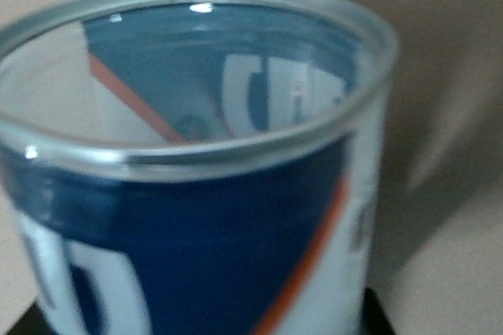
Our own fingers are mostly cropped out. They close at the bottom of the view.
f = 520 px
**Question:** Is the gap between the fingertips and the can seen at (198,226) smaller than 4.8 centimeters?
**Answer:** No.

